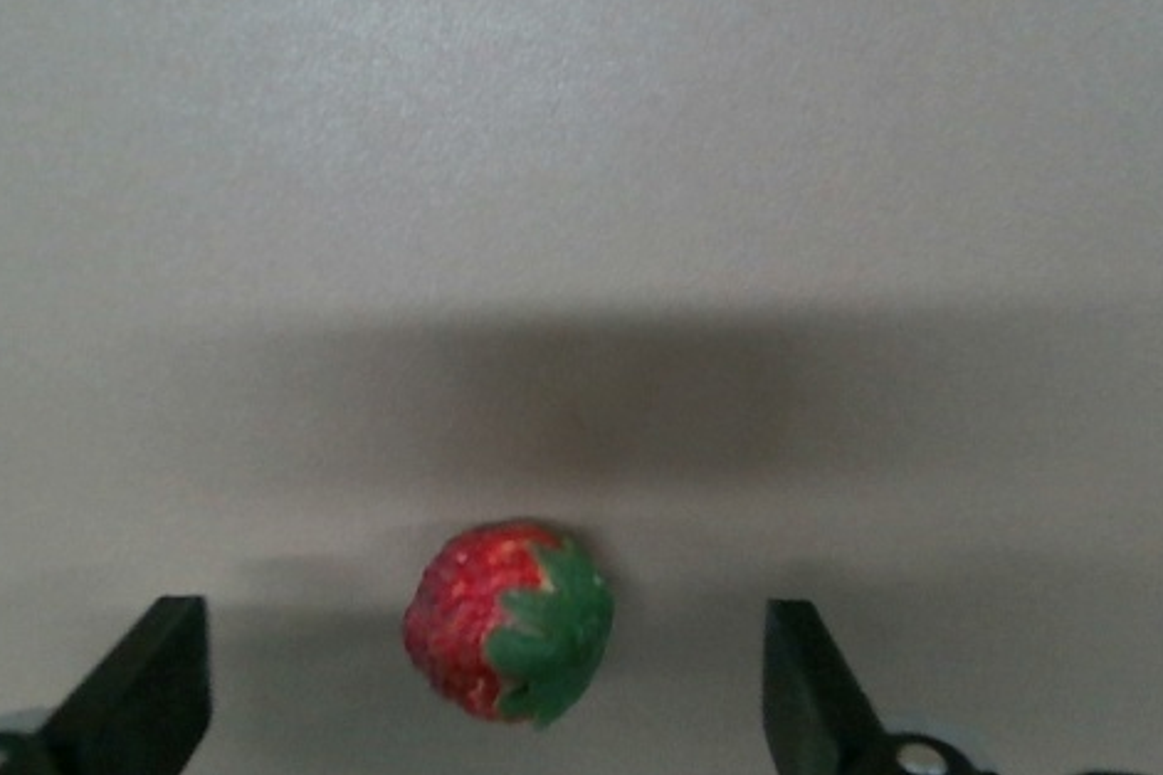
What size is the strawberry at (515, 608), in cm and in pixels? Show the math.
Real size ≈ 3.2 cm
Opposite edges: (464, 710), (555, 529)
Apparent size = sqrt((555 - 464)^2 + (710 - 529)^2) = 203 px
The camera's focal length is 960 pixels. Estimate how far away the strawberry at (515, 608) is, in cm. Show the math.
Distance from the camera = focal length * real size / apparent size = 960 * 3.2 / 203 = 15.1 cm
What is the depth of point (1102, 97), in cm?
16.3
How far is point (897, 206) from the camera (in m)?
0.166
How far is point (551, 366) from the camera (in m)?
0.169
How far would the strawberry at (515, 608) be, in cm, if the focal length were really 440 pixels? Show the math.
Distance from the camera = focal length * real size / apparent size = 440 * 3.2 / 203 = 6.9 cm
